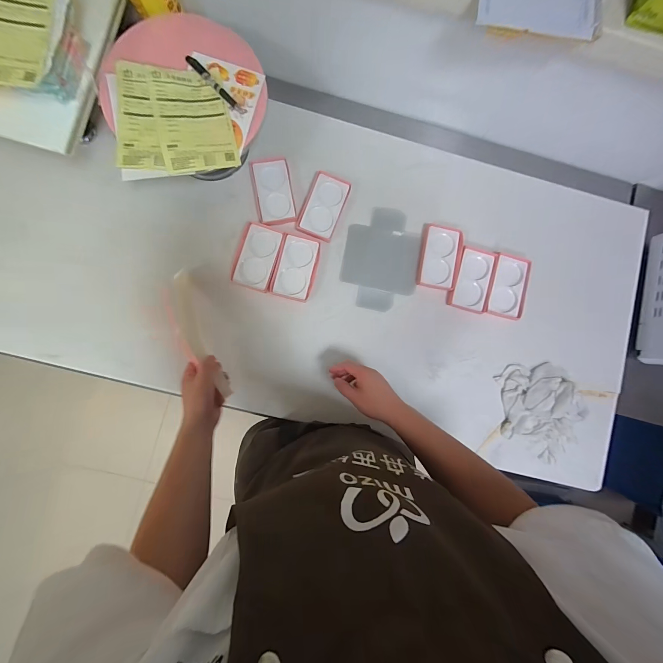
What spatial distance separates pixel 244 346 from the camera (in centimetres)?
68.1

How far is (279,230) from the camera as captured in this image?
653mm

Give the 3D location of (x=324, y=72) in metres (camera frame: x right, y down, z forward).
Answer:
(-0.017, -0.616, 0.691)

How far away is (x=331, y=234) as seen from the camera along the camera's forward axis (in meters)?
0.668

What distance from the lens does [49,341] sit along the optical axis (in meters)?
0.611

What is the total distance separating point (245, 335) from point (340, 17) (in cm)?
68.2

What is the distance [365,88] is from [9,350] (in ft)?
3.242

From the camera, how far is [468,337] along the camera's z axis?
674 millimetres

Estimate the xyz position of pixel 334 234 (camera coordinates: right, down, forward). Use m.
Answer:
(0.007, -0.225, 0.671)

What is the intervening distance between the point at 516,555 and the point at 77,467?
2218 millimetres

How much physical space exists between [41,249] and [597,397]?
4.240 feet

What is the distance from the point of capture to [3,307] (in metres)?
0.605

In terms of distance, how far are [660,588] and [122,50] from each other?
1.027 meters

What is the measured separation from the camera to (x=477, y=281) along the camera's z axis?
0.687 metres

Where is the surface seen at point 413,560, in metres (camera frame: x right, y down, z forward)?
(0.067, 0.185, 0.235)

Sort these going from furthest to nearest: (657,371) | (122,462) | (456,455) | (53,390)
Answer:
(122,462)
(53,390)
(657,371)
(456,455)

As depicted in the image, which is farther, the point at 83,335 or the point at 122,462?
the point at 122,462

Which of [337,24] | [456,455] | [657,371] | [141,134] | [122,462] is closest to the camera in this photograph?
[456,455]

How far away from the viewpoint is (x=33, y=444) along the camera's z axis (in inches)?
60.68

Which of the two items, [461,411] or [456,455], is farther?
[461,411]

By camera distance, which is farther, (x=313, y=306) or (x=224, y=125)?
(x=313, y=306)

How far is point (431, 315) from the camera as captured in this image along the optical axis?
67.3 cm

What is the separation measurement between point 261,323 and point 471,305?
1.632ft
